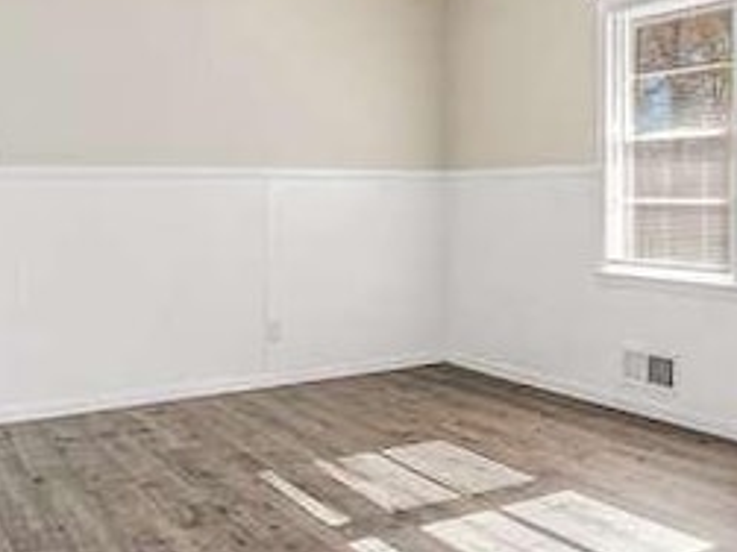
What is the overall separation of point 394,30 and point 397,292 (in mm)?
1742

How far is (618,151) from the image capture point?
4.83 metres

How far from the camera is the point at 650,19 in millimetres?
4592

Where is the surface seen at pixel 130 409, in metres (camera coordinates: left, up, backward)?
(1.21, -0.70, -5.30)

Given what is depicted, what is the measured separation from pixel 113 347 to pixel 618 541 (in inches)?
128

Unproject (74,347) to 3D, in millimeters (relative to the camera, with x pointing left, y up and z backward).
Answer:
(1492, -362, -5280)

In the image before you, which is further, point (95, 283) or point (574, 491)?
point (95, 283)

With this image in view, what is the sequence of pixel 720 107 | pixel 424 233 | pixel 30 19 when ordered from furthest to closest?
pixel 424 233 > pixel 30 19 > pixel 720 107

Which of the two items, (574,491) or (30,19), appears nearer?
(574,491)

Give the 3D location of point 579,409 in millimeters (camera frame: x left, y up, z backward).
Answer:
(-1157, -721, -4834)

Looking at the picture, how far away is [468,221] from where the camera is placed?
237 inches

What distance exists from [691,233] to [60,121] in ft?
11.0

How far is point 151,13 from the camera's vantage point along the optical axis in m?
5.34

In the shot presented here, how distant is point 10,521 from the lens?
12.0ft

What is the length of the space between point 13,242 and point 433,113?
2.64 metres

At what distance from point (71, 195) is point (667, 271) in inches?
125

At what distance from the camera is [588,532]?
10.2ft

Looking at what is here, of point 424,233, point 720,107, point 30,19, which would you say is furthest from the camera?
point 424,233

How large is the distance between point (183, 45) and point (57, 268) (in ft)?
4.61

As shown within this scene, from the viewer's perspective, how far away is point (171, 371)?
5501 mm

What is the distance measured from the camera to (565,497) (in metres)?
3.48

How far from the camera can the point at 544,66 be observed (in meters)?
5.27

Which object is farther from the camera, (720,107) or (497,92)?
(497,92)
